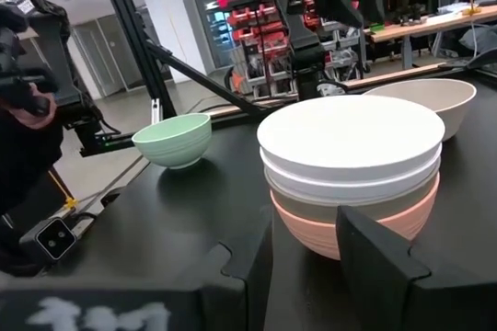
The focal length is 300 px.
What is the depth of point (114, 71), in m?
5.125
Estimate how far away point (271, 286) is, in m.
0.281
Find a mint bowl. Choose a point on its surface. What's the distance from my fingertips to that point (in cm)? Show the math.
Where the fingertips would meet: at (303, 218), depth: about 10.9 cm
Mint bowl: at (171, 138), depth: about 50.5 cm
Ahead = object depth - fingertip depth = 50.5 - 10.9 = 39.6 cm
Right of the fingertips: about -18.5 cm
Down from the fingertips: about -6.8 cm
Distance = sqrt(ahead^2 + right^2 + down^2) = sqrt(39.6^2 + (-18.5)^2 + (-6.8)^2) = 44.2 cm
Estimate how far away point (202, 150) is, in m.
0.566
